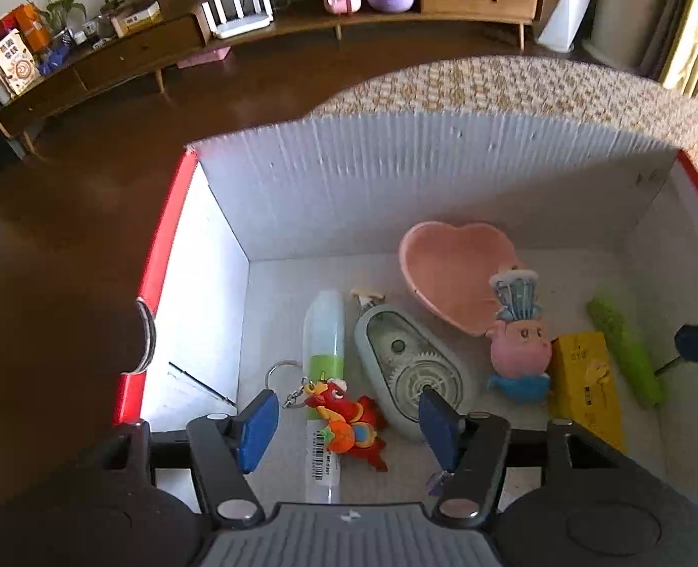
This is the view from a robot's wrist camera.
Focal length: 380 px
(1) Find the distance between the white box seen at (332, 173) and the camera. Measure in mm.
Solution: 189 mm.
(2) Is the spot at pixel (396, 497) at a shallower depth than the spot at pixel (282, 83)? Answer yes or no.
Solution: Yes.
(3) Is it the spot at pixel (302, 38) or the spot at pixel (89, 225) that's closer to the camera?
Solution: The spot at pixel (89, 225).
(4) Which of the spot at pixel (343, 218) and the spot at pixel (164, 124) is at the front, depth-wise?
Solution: The spot at pixel (343, 218).
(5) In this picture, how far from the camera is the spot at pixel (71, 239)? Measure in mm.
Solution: 1032 mm.
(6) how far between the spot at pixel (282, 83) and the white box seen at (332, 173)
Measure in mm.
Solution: 1292 mm.
